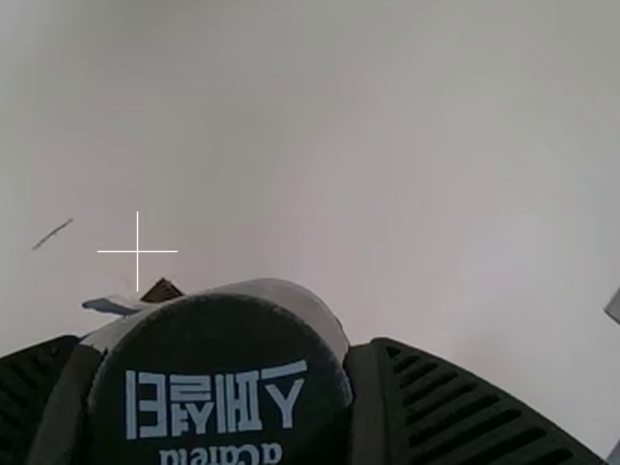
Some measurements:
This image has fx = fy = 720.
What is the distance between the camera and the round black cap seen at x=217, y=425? 10.3 cm.
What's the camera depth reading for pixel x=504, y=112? 40.9 cm.
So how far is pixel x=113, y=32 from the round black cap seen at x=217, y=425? 34.4 cm.
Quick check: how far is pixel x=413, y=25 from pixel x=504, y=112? 7.2 cm.
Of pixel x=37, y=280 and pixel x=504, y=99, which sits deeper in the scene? Pixel x=504, y=99.
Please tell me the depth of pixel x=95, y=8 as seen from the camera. 40.7 cm.
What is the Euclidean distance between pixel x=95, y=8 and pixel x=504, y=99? 23.3 cm.
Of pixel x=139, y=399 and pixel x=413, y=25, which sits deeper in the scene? Pixel x=413, y=25.
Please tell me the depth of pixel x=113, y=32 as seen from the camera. 40.3 cm.
